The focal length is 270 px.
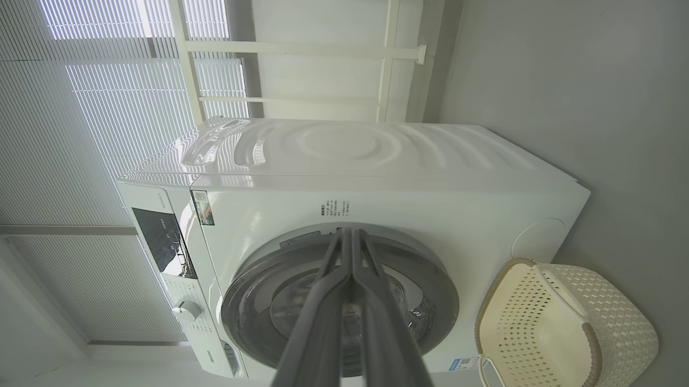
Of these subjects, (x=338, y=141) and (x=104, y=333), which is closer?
(x=338, y=141)

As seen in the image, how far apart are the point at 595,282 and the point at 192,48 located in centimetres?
133.8

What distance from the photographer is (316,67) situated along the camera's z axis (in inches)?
41.60

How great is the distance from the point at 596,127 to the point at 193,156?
72.3 cm

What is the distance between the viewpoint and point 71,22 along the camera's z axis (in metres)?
1.036

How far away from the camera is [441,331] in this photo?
0.526 meters

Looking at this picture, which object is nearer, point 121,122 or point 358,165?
point 358,165

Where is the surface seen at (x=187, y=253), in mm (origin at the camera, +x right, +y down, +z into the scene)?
(-270, 106, 462)

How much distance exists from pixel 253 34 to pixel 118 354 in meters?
2.367

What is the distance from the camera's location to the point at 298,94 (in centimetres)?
110.6

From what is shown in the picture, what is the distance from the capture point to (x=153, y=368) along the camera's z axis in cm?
178.0

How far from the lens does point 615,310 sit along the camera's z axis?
34.6 cm

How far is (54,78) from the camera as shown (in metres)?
1.128

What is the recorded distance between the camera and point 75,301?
173.4 centimetres

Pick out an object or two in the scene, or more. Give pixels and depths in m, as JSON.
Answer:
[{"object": "machine", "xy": [377, 215], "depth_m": 0.424}]

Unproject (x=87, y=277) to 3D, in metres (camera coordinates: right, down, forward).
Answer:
(-1.634, 0.545, 1.643)

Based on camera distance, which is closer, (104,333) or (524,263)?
(524,263)

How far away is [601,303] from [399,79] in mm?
994
